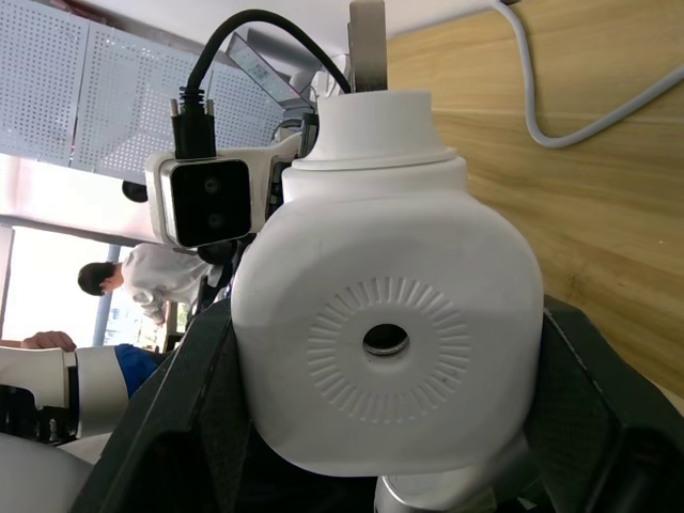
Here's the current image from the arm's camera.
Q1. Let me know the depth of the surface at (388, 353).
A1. 8.1 cm

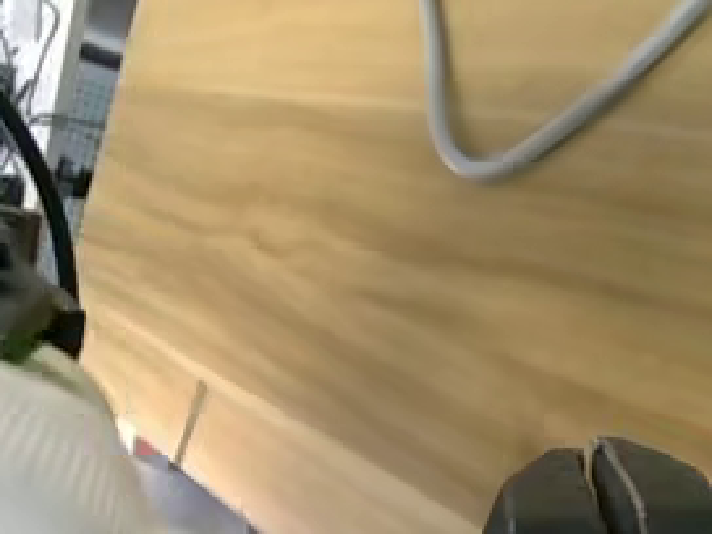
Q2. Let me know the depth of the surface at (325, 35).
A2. 49.4 cm

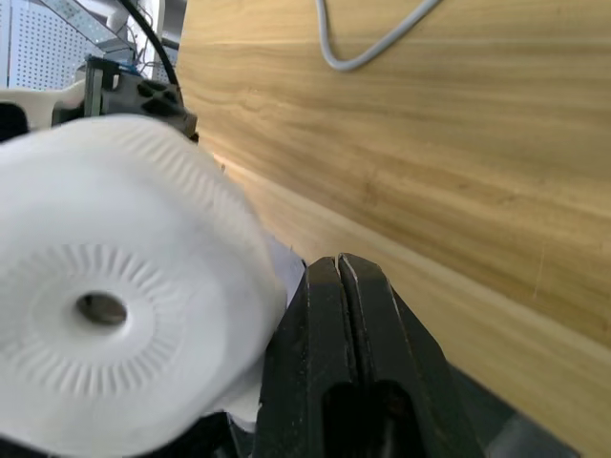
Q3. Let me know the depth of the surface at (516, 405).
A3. 20.8 cm

